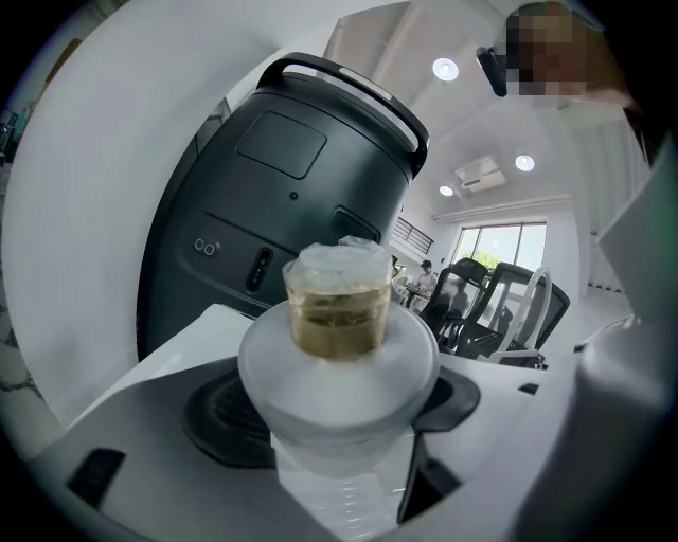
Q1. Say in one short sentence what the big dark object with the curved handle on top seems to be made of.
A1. It seems to be made mostly of dark plastic.

Q2. Distance of the dark grey machine located at (x=286, y=191) from the lens? Tell me briefly.
A2. Maybe 0.266m.

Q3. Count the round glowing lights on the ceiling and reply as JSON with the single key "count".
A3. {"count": 3}

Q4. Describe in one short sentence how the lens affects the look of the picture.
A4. The wide fisheye lens bends straight lines and leaves the corners dark.

Q5. Check which of point (x=431, y=188) and point (x=248, y=195) is farther from the camera. Answer in a sentence.
A5. I think point (x=431, y=188).

